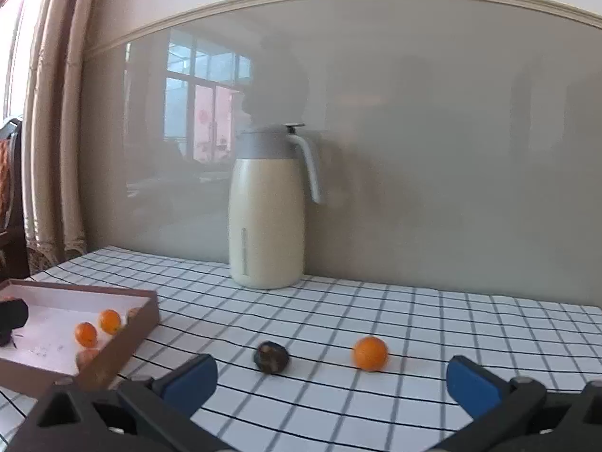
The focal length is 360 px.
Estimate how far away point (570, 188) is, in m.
0.513
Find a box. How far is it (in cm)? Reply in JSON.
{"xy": [41, 357], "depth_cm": 32.3}
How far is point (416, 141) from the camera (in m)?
0.565
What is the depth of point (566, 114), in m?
0.477
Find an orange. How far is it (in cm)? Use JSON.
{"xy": [369, 353], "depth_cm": 37.1}
